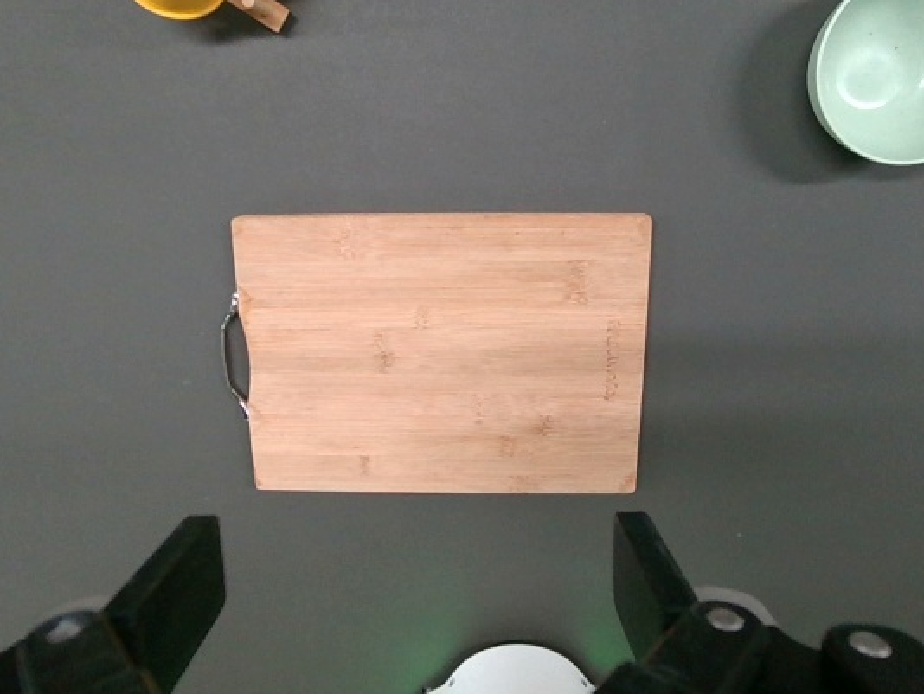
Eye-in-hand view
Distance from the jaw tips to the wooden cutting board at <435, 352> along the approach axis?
38.8 centimetres

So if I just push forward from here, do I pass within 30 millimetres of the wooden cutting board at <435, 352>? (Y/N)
Y

